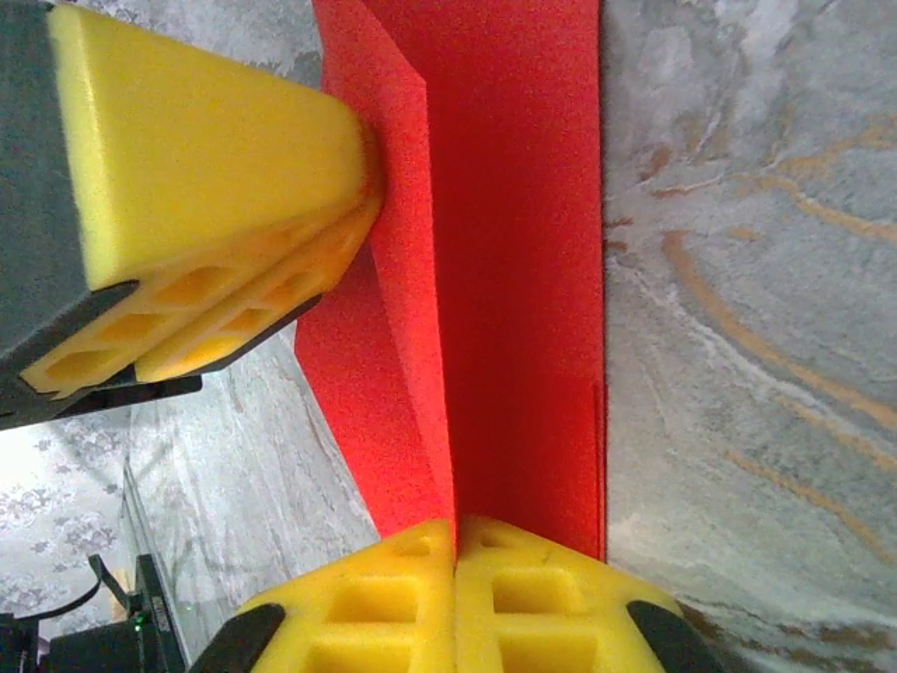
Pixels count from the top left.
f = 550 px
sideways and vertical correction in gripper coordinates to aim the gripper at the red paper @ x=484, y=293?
0.005 m right, then 0.039 m up

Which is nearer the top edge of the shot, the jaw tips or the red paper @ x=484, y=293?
the red paper @ x=484, y=293

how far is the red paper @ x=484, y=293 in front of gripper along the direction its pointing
0.018 m

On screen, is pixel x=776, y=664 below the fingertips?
yes

